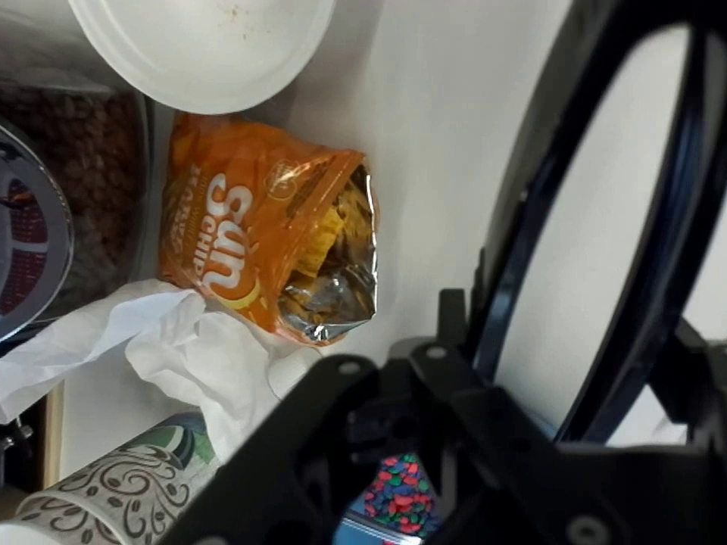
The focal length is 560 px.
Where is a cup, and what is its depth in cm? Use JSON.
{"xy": [133, 485], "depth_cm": 33.8}
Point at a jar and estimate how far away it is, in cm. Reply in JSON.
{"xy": [99, 166], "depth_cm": 28.2}
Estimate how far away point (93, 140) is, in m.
0.275
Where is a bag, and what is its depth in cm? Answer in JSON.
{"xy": [231, 219], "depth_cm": 27.0}
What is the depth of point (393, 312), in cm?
35.1
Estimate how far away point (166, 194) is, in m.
0.324
